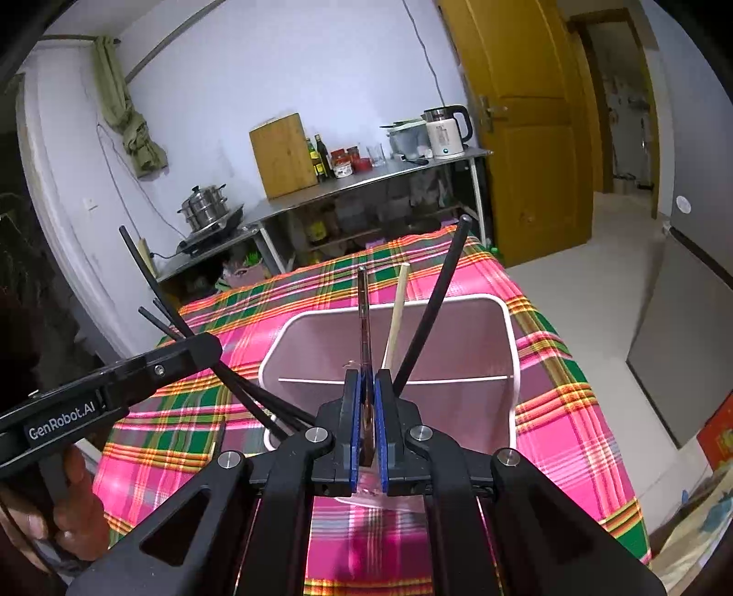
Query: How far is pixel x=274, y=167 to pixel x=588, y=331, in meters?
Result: Roughly 1.799 m
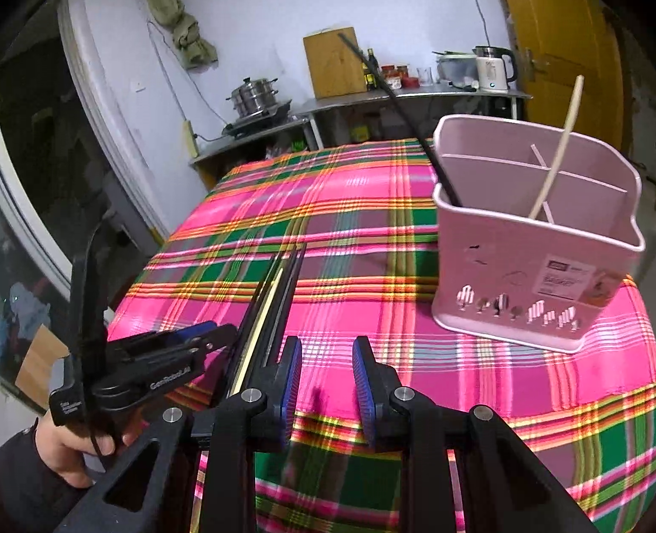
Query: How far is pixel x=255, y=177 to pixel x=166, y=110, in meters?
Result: Roughly 1.050 m
